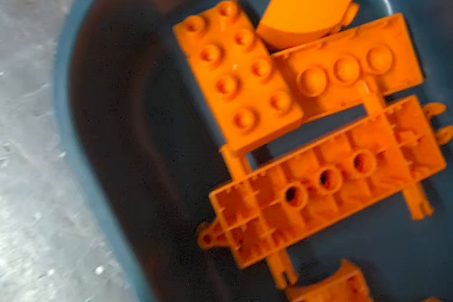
Q1. Width of the orange lego @ (x=254, y=108) please. A rough figure will do. Say it as you would aloud.
A1. three centimetres

Q2. how long the orange lego @ (x=254, y=108) in real life
A rough figure will do. Say it as you would aloud.
A2. six centimetres

Q3. What's the depth to the orange lego @ (x=254, y=108)? A rough figure will do. Say it as you would aloud.
A3. sixteen centimetres

